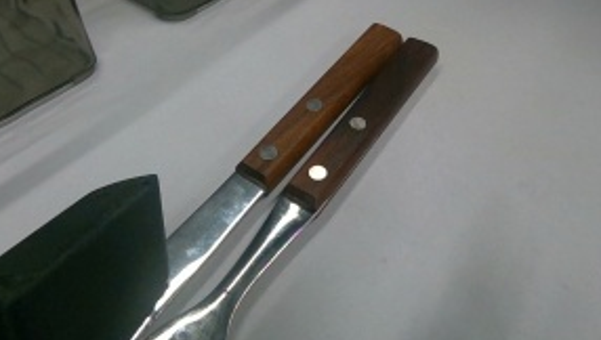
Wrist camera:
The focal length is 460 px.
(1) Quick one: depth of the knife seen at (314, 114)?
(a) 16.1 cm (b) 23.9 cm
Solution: a
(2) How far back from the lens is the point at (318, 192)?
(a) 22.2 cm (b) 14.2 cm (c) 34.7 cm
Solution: b
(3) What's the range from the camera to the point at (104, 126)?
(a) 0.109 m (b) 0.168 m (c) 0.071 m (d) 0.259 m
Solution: b
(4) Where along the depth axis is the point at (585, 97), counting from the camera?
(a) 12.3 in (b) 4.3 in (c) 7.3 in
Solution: c
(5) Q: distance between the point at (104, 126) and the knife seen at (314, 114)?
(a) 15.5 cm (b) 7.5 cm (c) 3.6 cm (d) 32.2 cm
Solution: b
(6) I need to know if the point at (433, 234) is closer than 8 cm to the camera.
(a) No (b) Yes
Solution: a
